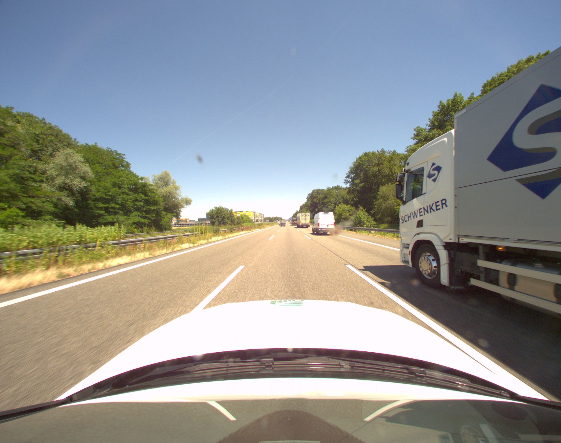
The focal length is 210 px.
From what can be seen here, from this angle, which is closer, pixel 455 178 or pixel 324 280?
pixel 455 178

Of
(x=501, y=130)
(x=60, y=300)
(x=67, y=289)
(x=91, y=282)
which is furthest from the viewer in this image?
(x=91, y=282)

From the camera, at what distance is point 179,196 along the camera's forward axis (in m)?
59.7

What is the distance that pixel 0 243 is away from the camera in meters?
5.89

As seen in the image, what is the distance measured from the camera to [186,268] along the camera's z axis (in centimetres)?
741

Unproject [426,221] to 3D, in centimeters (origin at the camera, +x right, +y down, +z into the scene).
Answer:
(333, 4, 492)

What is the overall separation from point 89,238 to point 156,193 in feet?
151

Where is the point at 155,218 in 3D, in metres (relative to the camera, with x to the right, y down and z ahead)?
(-34.77, -0.39, 56.77)

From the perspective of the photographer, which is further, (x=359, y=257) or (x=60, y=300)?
(x=359, y=257)

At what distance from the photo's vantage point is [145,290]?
4937mm

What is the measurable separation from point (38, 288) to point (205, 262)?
14.4 feet

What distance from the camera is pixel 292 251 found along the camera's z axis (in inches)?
449

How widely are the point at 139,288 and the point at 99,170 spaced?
4898 cm

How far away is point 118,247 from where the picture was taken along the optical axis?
9.81m

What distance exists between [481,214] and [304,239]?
1629 cm

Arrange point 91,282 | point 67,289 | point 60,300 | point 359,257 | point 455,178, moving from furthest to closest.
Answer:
point 359,257 → point 91,282 → point 67,289 → point 60,300 → point 455,178

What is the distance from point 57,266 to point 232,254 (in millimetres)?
5987

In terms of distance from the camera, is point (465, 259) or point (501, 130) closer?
point (501, 130)

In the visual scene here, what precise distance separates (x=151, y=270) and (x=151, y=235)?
25.8ft

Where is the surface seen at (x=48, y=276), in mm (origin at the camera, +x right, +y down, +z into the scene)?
(-6677, 1589, 5950)

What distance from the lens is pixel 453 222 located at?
401 cm

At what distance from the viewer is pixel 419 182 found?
4.66 meters

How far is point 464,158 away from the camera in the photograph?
3886 mm
